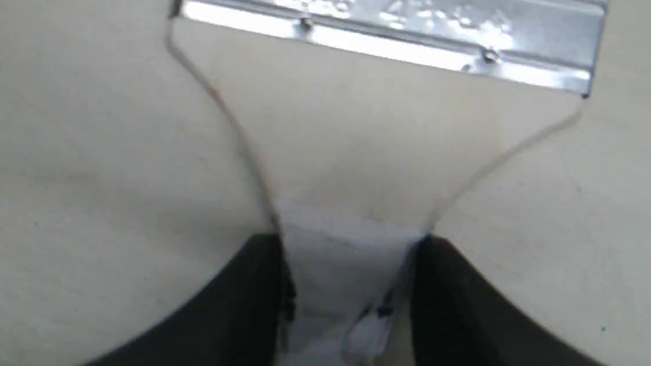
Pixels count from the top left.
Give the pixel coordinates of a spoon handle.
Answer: not in the image
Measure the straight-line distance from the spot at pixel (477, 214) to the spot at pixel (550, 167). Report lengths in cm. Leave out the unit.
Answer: 1.9
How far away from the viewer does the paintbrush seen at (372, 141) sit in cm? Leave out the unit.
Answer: 11.2
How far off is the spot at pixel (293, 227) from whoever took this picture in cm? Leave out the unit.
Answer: 11.2
